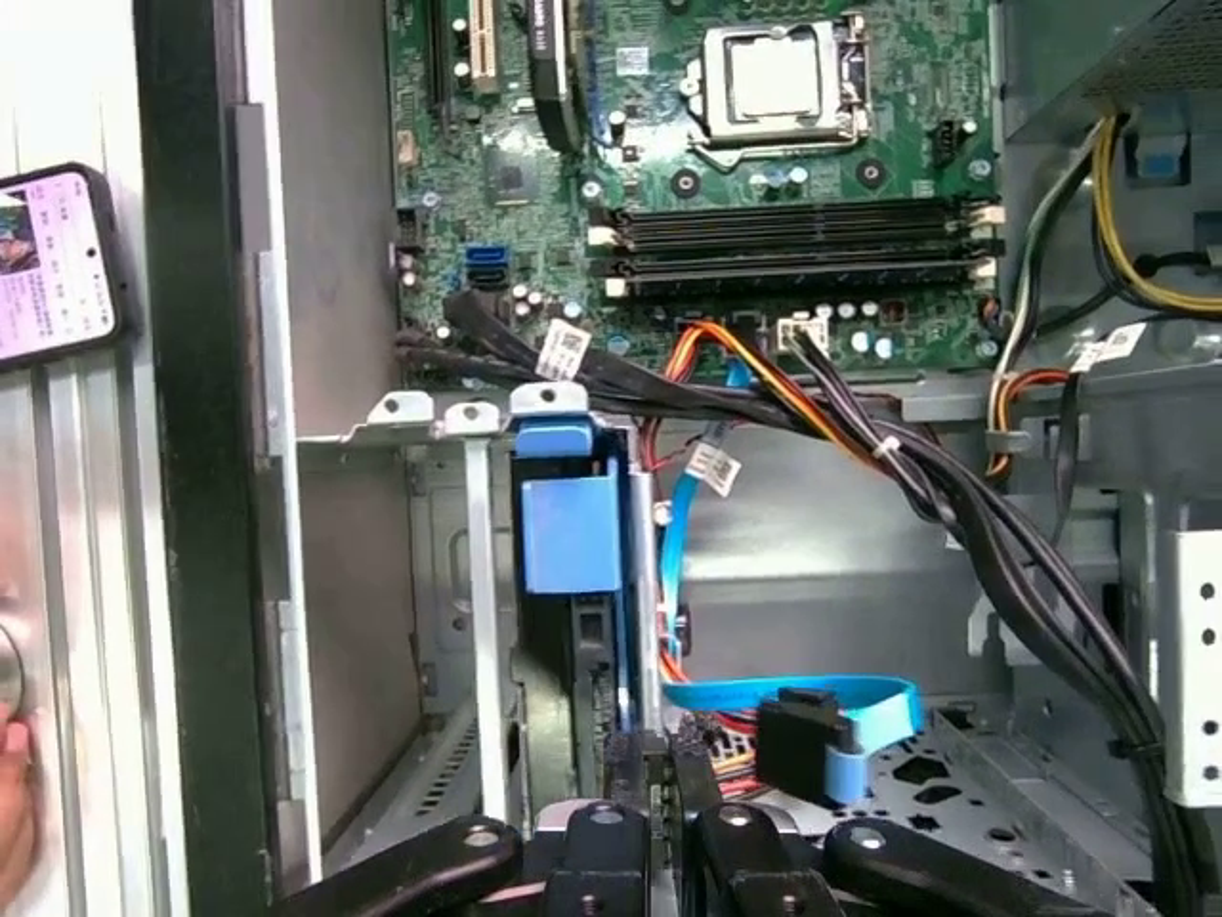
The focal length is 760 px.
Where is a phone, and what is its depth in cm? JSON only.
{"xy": [62, 291], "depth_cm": 32.5}
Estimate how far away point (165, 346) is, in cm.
15.8
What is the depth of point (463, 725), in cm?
30.0
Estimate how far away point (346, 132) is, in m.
0.265
